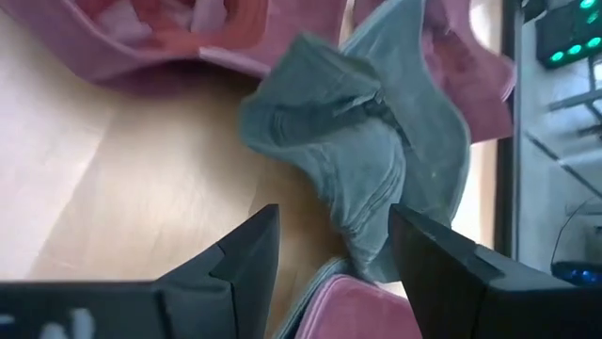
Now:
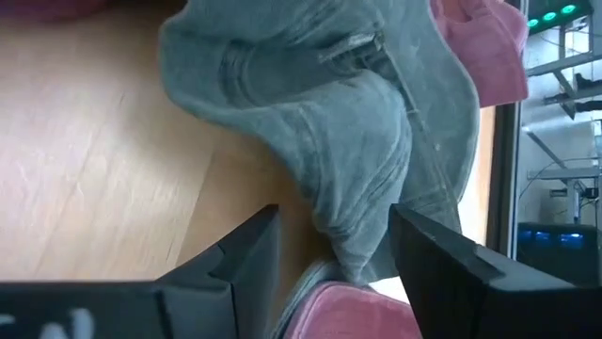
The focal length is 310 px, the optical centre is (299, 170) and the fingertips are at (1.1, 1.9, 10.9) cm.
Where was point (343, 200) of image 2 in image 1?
[350, 207]
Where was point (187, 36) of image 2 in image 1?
[254, 107]
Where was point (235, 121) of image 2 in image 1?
[280, 154]
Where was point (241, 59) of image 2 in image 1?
[283, 118]
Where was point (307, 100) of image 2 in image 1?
[324, 141]
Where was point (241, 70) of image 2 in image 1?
[283, 124]
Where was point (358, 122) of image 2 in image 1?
[360, 155]
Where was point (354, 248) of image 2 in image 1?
[361, 243]
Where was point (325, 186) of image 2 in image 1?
[337, 196]
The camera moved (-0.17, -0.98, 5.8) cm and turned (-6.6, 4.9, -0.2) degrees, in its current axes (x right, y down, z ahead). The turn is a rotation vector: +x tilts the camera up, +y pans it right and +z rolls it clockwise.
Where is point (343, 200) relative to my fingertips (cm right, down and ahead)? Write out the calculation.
Match in image 1: (350, 207)
Lens distortion: small
Without the rotation = (350, 207) rotated by (6.6, -4.9, 0.2) degrees = (323, 171)
Parallax in y = 171 - 200 = -29 px
Pixels from centre = 171 - 170 = 1 px
Depth = (focal length * move down - pixels from centre * move ahead) / parallax = (310 * (-0.98) - 1 * 5.8) / (-29) = (-303.8 - 5.8) / (-29) = -309.6 / (-29) = 10.7 cm
Right of the camera = (x - centre x) * depth / focal length = (343 - 299) * 10.7 / 310 = 1.5 cm
Down from the camera = (y - centre y) * depth / focal length = (200 - 170) * 10.7 / 310 = 1.0 cm
Offset = (right, down, depth) - fingertips = (1.5, 1.0, 10.7) - (1.1, 1.9, 10.9) = (0.4, -0.9, -0.2) cm
Is that point where the fingertips would close? yes
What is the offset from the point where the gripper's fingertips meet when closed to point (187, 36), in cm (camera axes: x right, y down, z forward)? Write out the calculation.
Match in image 1: (254, 107)
Lens distortion: small
Without the rotation = (254, 107) rotated by (6.6, -4.9, 0.2) degrees = (225, 67)
Parallax in x = 225 - 187 = 38 px
Pixels from centre = 225 - 299 = -74 px
Depth = (focal length * move right - pixels from centre * move ahead) / parallax = (310 * (-0.17) - (-74) * 5.8) / 38 = (-52.7 - (-429.2)) / 38 = 376.5 / 38 = 9.9 cm
Right of the camera = (x - centre x) * depth / focal length = (187 - 299) * 9.9 / 310 = -3.6 cm
Down from the camera = (y - centre y) * depth / focal length = (36 - 170) * 9.9 / 310 = -4.3 cm
Offset = (right, down, depth) - fingertips = (-3.6, -4.3, 9.9) - (1.1, 1.9, 10.9) = (-4.7, -6.2, -1.0) cm
Is that point where the fingertips would close? no
